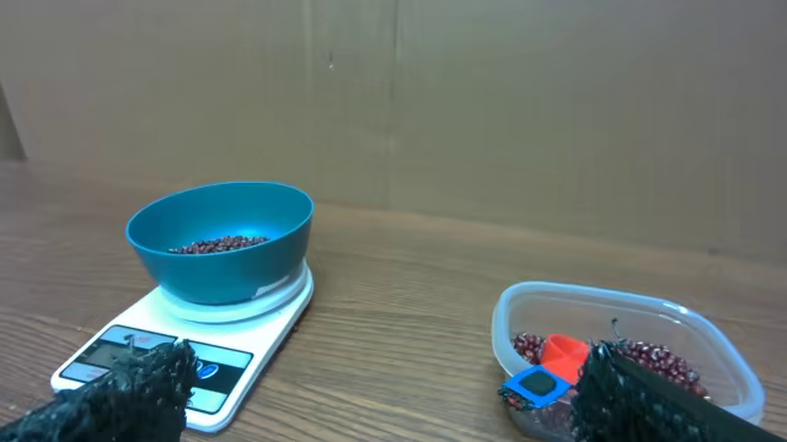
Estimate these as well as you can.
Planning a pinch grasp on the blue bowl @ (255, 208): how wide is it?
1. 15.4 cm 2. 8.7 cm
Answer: 1
